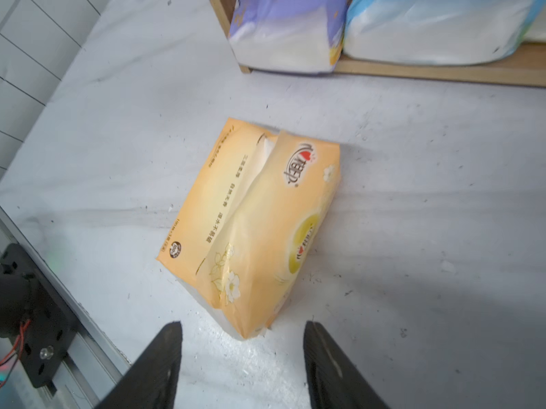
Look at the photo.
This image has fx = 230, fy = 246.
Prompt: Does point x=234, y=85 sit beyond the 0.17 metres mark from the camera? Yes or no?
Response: yes

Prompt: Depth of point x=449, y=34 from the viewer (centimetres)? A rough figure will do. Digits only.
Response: 16

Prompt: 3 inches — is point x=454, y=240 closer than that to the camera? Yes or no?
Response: no

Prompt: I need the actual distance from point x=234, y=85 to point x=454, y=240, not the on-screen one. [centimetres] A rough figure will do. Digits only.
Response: 24

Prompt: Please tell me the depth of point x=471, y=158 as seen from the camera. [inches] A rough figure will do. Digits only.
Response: 7

